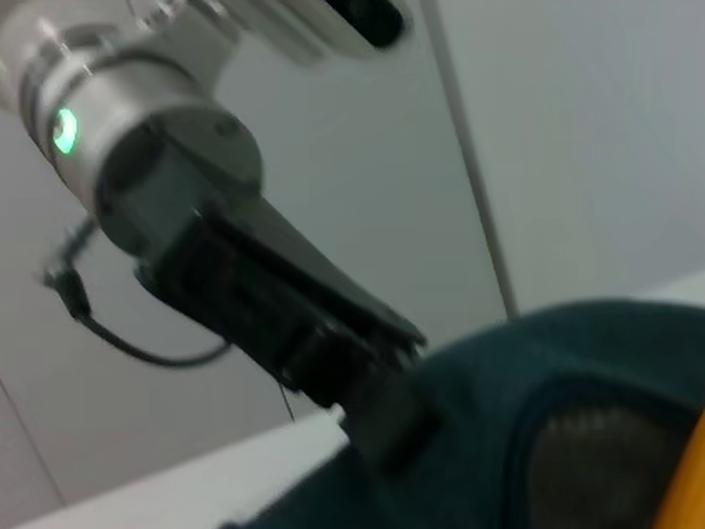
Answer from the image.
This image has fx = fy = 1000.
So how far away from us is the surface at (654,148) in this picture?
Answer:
The depth of the surface at (654,148) is 0.810 metres.
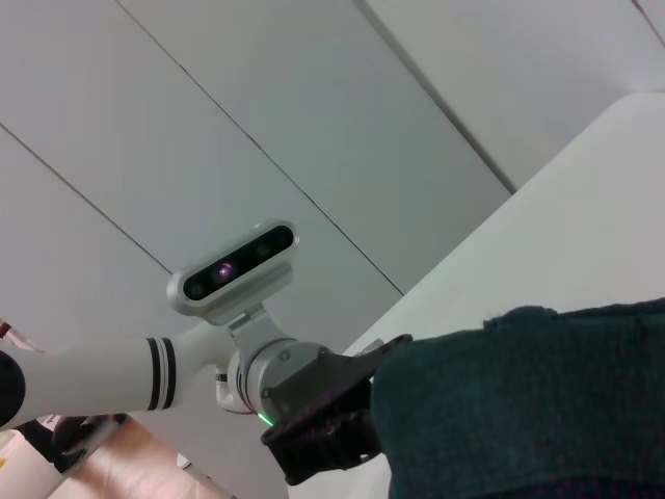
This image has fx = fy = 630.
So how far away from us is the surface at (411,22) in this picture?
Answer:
The depth of the surface at (411,22) is 1.154 metres.
